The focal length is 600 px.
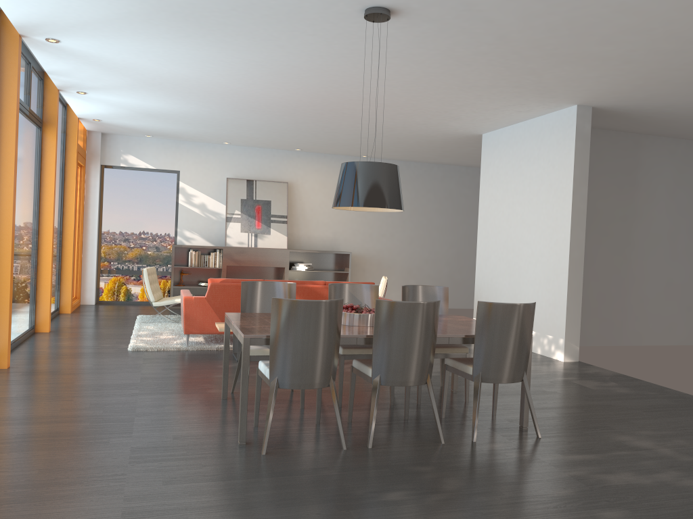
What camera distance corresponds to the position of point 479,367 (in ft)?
14.0

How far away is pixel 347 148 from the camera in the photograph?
11447mm

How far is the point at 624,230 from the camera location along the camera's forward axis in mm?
8835

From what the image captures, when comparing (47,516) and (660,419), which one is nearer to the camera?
(47,516)

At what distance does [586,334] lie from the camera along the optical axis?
28.5 ft

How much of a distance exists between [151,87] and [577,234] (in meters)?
5.55

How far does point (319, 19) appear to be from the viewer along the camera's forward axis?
193 inches

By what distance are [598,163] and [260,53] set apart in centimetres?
533

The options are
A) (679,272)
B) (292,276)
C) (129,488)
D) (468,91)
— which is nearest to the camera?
(129,488)

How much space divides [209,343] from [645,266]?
6421mm

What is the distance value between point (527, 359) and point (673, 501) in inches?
52.0

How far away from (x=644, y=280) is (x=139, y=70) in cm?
755

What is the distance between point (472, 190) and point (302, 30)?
8770 millimetres

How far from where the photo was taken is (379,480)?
11.1 feet

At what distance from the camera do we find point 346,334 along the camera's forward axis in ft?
13.4

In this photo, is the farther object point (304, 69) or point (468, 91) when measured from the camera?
point (468, 91)

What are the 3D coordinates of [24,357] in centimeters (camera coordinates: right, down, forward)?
(-331, 107, 618)

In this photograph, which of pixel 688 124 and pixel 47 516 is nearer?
pixel 47 516

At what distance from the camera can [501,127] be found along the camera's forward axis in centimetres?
885

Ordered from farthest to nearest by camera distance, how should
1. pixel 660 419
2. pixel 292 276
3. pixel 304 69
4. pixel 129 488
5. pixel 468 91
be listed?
1. pixel 292 276
2. pixel 468 91
3. pixel 304 69
4. pixel 660 419
5. pixel 129 488

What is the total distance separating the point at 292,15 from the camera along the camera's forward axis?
15.8 feet

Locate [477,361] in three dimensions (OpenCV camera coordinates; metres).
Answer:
(0.93, 0.76, 4.26)

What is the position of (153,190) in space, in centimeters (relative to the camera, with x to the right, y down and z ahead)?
(-367, -122, 1139)
